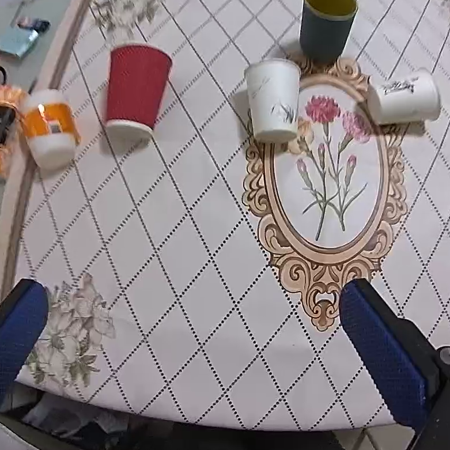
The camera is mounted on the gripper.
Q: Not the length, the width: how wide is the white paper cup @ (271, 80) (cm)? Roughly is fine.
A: Roughly 6cm.
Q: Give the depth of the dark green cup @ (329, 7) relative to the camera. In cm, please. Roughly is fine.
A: Roughly 43cm.
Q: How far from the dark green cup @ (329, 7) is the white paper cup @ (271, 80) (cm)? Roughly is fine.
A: Roughly 15cm.
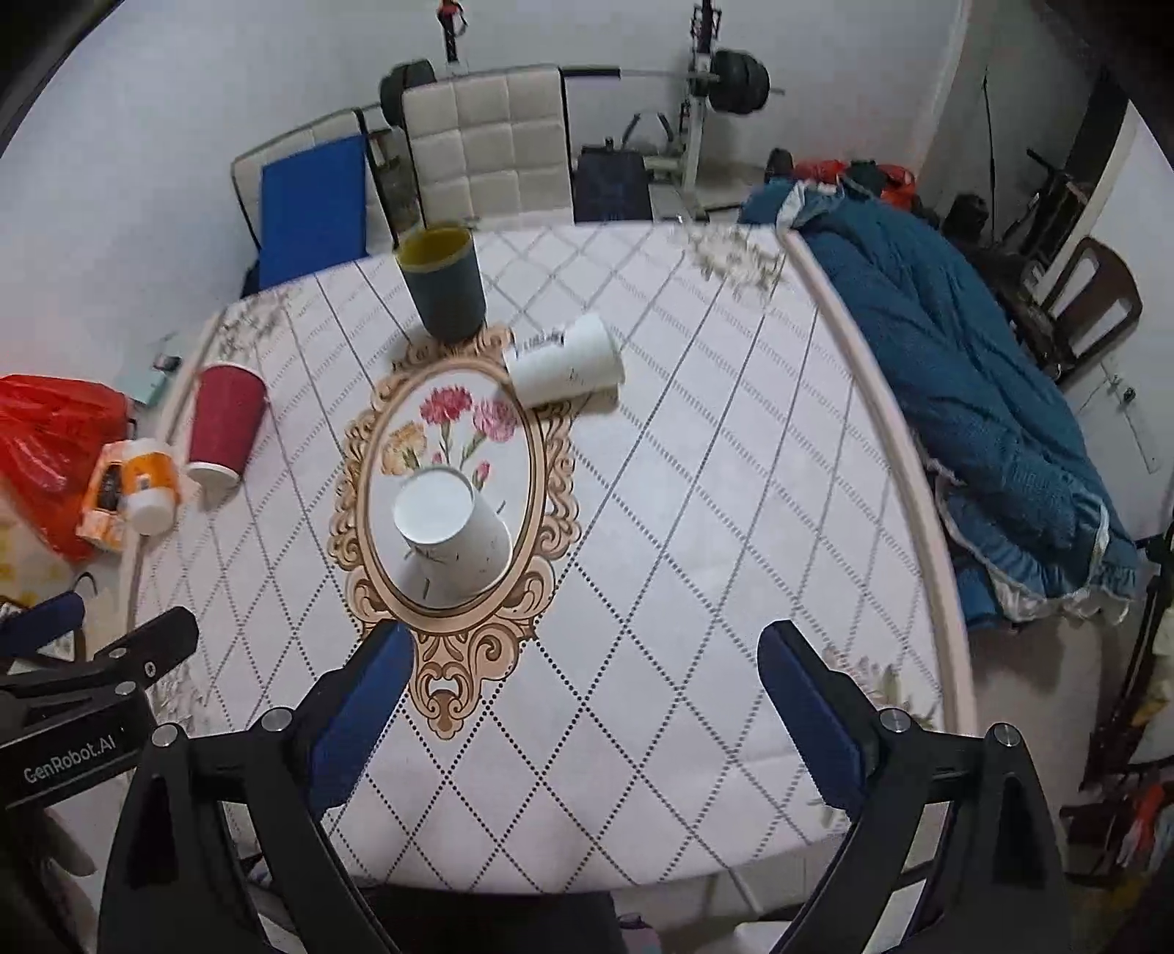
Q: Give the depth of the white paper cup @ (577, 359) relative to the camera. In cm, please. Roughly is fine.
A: Roughly 36cm.
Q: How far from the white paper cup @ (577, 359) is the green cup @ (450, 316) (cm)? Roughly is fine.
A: Roughly 15cm.
